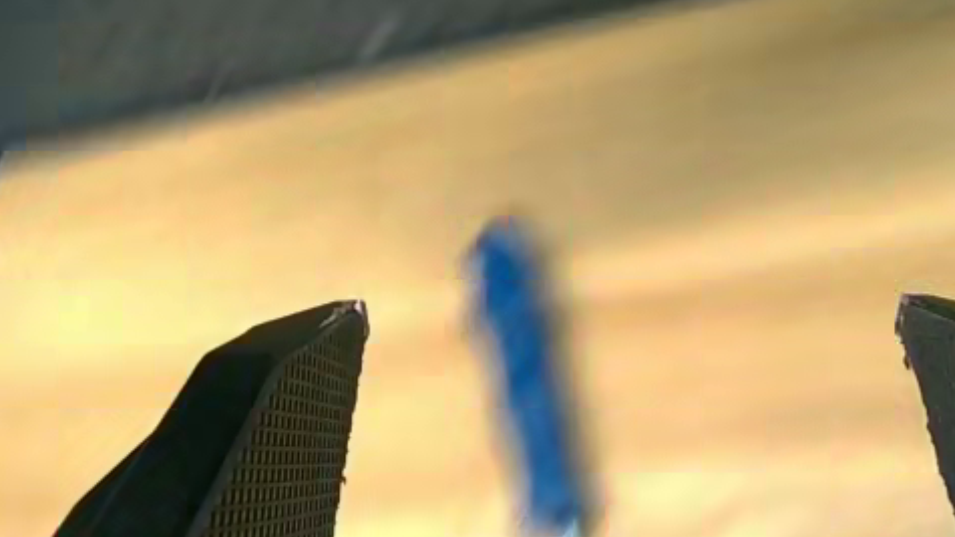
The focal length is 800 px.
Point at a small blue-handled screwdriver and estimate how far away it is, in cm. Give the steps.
Location: (513, 308)
Endpoints: (523, 482), (578, 470)
Size in pixels = √((578 - 523)² + (482 - 470)²) = 56 px
True size ≈ 1.5 cm
Depth = focal length × true size / size in pixels = 800 × 1.5 / 56 = 21.4 cm
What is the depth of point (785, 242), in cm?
23.0
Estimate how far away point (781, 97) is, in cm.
25.4
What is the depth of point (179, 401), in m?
0.072
